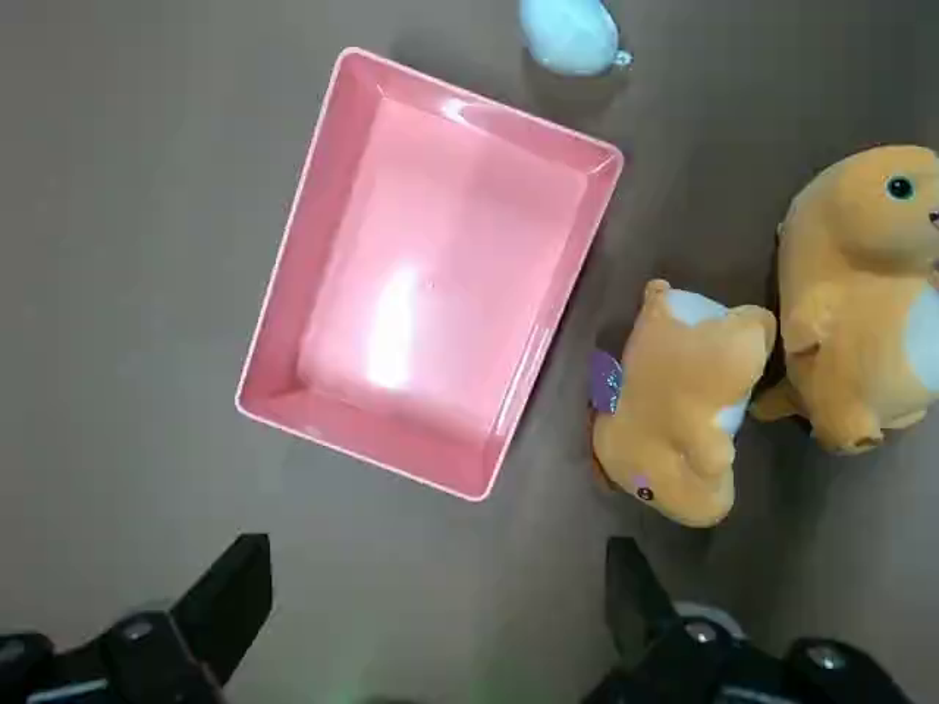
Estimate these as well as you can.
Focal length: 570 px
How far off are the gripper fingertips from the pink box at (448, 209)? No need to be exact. 44 cm
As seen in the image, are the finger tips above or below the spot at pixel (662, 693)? above
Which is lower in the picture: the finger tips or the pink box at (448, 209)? the finger tips
